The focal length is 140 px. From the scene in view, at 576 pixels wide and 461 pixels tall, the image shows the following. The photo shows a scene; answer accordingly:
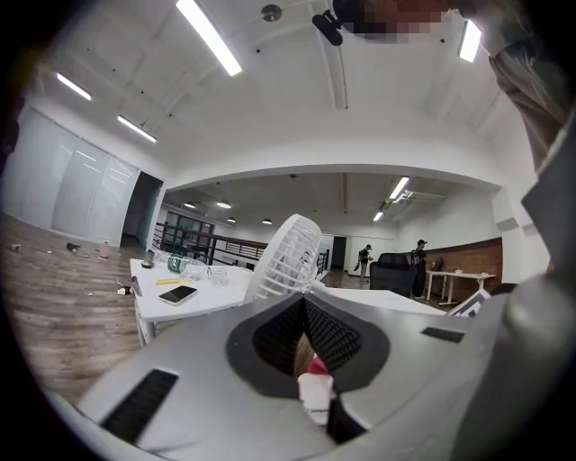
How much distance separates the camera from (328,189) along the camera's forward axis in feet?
15.420

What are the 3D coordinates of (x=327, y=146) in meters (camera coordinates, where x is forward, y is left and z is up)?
(1.747, -0.379, 1.104)

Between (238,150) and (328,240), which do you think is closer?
(238,150)

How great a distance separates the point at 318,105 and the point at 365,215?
15.103ft

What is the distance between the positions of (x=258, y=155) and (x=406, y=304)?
2591 millimetres

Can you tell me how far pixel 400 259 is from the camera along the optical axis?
123.5 centimetres

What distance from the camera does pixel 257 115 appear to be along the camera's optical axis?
91.28 inches

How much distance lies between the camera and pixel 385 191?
408.9 cm

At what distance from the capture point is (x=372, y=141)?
1555 millimetres

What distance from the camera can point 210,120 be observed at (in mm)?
2379

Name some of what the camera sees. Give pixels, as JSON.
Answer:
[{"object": "grille", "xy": [289, 256]}]

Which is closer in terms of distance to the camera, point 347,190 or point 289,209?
point 347,190

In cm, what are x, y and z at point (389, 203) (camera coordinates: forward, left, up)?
(377.8, -278.2, 63.1)

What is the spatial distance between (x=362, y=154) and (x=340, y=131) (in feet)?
1.785

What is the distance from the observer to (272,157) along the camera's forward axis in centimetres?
201.2

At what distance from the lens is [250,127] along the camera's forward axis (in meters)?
2.364

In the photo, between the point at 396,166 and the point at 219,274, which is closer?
the point at 219,274

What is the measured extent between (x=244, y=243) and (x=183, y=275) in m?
1.412
